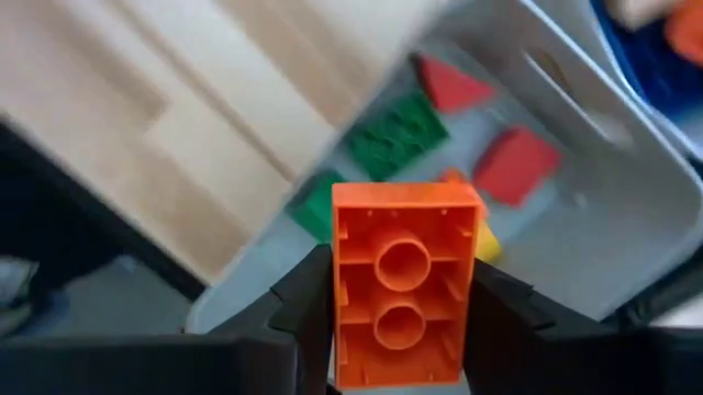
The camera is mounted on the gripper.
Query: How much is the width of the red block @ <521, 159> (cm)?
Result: 3.6 centimeters
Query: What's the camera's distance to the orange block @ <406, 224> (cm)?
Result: Estimated at 8.9 centimeters.
